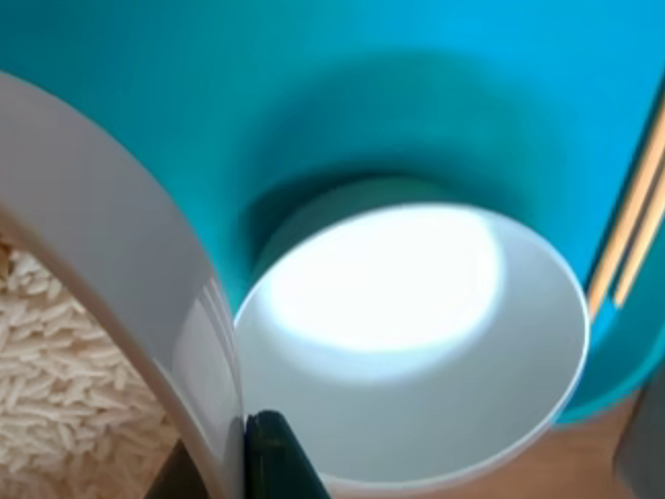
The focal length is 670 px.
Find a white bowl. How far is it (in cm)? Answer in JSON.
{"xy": [413, 333], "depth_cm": 27.2}
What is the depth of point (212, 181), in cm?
24.4
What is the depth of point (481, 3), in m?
0.215
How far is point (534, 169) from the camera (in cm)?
24.1
